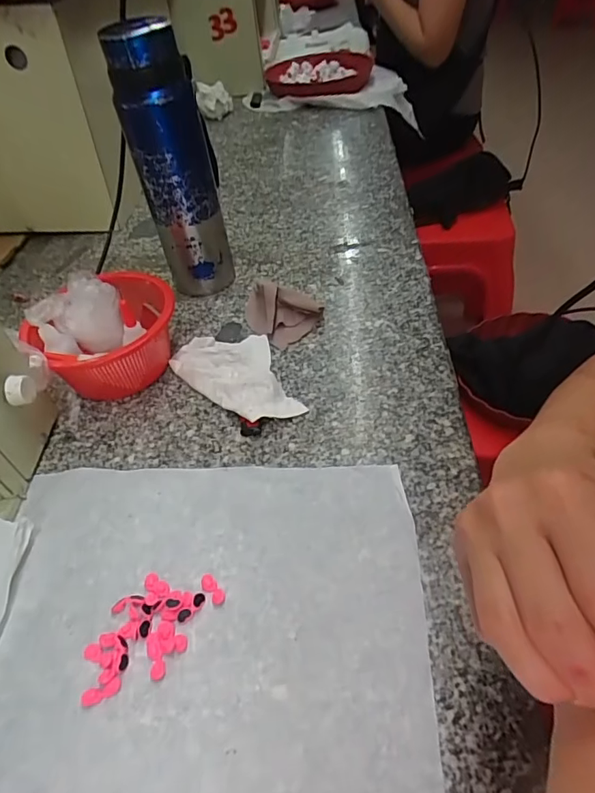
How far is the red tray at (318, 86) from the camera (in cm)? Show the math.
Endpoints: (264, 76), (372, 68)
True span ≈ 23.6 cm
Span in pixels = sqrt((372 - 264)^2 + (76 - 68)^2) = 108 px
Focal length ≈ 500 px
Depth = focal length * true span / span in pixels = 500 * 23.6 / 108 = 109.3 cm
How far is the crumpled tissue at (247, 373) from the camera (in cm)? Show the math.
Endpoints: (170, 360), (308, 410)
True span ≈ 15.0 cm
Span in pixels = sqrt((308 - 170)^2 + (410 - 360)^2) = 147 px
Depth = focal length * true span / span in pixels = 500 * 15.0 / 147 = 51.0 cm
